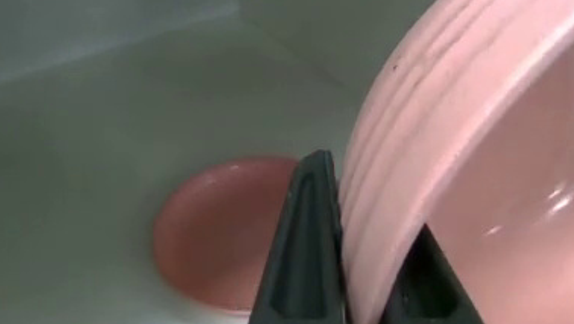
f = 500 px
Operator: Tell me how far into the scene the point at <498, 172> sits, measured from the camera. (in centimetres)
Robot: 14.5 centimetres.
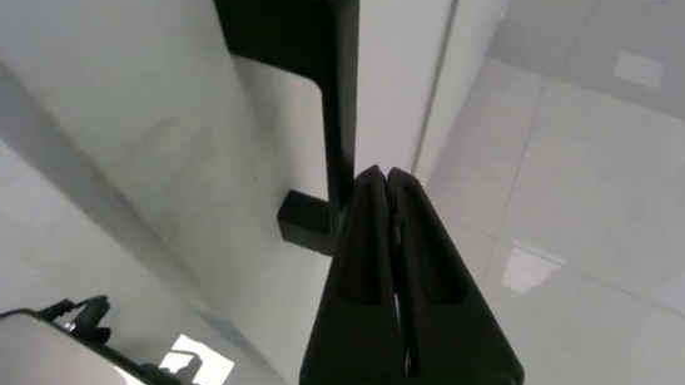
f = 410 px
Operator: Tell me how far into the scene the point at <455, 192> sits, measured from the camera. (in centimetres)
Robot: 81.6 centimetres.
